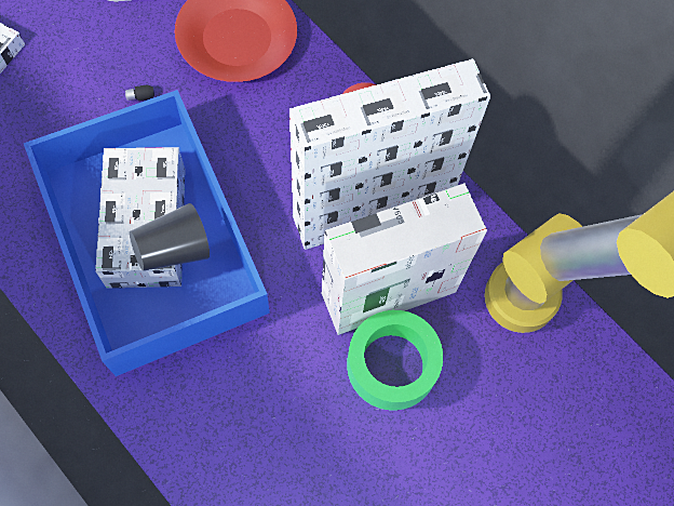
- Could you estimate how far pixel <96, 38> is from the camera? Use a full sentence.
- The z-distance from the camera to pixel <96, 38> is 1.218 m.
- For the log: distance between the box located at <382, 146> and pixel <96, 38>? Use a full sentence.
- In the real scene, the box located at <382, 146> and pixel <96, 38> are separated by 0.528 m, point to point.
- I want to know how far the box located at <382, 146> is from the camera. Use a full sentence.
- The camera sees the box located at <382, 146> at a depth of 0.911 m.
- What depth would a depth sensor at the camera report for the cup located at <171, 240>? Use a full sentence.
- The distance from the camera to the cup located at <171, 240> is 0.993 m.
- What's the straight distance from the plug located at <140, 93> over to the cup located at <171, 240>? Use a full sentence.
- The cup located at <171, 240> lies at a distance from the plug located at <140, 93> of about 0.276 m.
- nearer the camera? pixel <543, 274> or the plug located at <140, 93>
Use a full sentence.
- In this photo, of pixel <543, 274> and the plug located at <140, 93>, the one closer to the camera is pixel <543, 274>.
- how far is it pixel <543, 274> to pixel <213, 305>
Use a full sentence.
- The 3D distance between pixel <543, 274> and pixel <213, 305> comes to 0.411 m.
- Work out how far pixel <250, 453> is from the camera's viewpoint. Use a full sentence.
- In camera coordinates, pixel <250, 453> has a depth of 1.016 m.
